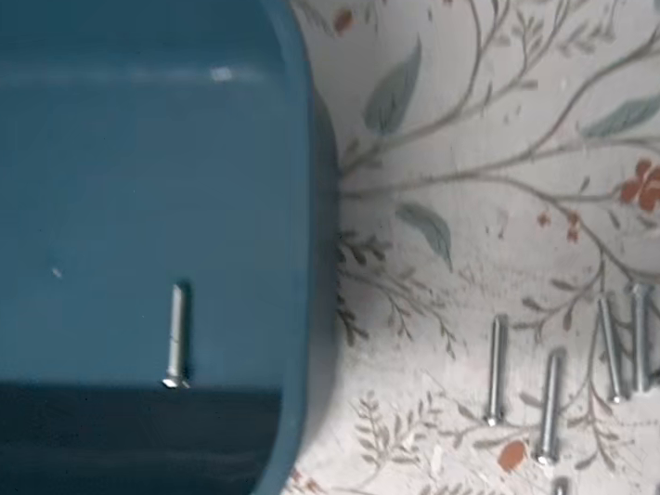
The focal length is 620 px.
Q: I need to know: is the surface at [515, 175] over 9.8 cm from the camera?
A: Yes.
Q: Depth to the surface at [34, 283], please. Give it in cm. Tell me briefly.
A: 25.9 cm or so.
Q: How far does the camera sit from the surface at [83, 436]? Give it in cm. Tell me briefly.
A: Depth: 24.5 cm.
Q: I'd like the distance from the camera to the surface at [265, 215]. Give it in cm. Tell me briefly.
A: About 23.2 cm from the camera.
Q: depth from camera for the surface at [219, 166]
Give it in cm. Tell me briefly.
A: Depth: 24.0 cm.
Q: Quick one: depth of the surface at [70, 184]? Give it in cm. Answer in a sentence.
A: It's roughly 25.9 cm from the lens.
